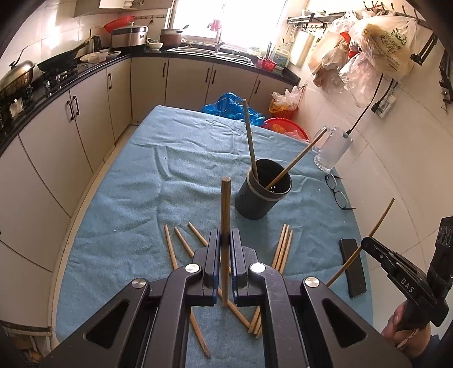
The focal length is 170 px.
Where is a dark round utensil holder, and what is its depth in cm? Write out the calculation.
Location: (254, 201)
Endpoints: (237, 211), (282, 166)
Size in the image = sqrt((282 - 237)**2 + (211 - 166)**2) = 64 px
True size ~ 12.5 cm
Depth = focal length * true size / size in the image = 170 * 12.5 / 64 = 33.2 cm
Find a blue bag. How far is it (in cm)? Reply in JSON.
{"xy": [228, 106], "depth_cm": 88.3}
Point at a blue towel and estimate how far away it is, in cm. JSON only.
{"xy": [164, 178], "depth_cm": 36.1}
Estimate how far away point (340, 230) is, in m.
0.395
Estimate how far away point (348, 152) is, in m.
0.647
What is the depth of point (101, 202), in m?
0.280
